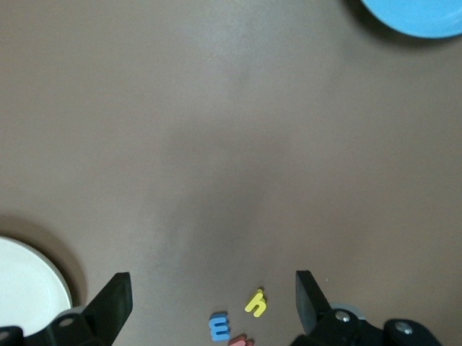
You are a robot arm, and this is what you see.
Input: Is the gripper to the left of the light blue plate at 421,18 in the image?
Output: yes
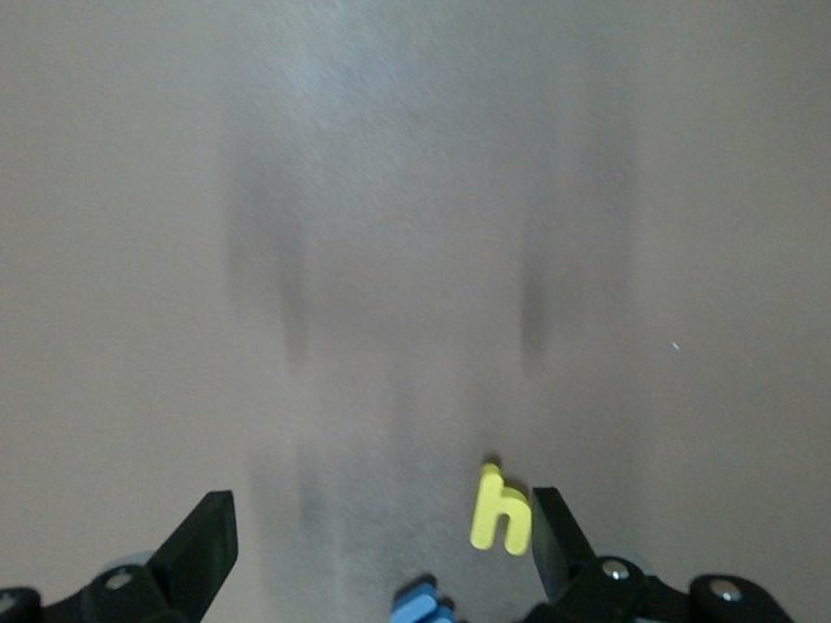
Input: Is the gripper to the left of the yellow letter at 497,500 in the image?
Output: yes
